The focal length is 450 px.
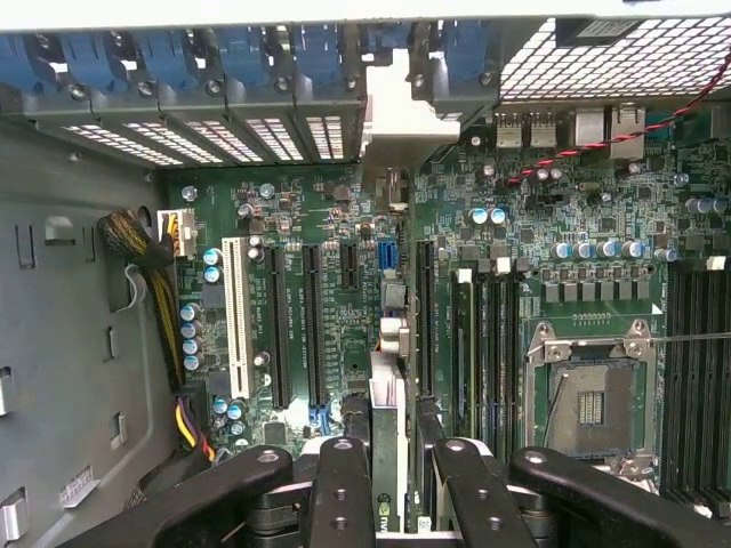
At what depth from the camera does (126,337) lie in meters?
0.204

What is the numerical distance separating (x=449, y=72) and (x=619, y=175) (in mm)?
160

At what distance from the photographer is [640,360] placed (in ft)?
0.836

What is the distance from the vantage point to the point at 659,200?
250mm

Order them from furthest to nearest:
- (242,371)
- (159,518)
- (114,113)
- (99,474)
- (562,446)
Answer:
1. (562,446)
2. (242,371)
3. (99,474)
4. (114,113)
5. (159,518)

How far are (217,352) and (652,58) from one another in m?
0.239

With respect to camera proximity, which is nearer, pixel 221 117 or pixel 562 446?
pixel 221 117

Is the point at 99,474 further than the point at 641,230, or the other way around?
the point at 641,230

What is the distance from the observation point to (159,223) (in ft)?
0.717

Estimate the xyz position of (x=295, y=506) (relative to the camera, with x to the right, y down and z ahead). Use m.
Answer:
(-0.015, 0.049, 0.097)

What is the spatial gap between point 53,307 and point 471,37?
160 mm

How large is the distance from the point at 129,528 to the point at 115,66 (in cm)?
11.6

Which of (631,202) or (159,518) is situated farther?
(631,202)

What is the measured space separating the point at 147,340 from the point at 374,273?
0.399ft

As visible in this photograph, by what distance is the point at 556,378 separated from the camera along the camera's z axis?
0.837ft

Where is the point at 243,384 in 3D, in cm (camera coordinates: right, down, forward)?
(-6.4, 5.6, 23.8)

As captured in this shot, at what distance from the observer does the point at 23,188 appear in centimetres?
14.3

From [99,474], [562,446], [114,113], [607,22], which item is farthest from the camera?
[562,446]

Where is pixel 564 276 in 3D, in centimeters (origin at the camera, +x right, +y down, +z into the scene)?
(11.2, -0.2, 25.1)

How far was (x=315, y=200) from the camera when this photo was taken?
244 millimetres

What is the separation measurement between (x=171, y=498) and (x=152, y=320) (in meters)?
0.166

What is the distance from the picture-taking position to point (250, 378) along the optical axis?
24.2 centimetres

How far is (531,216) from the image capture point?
0.814ft
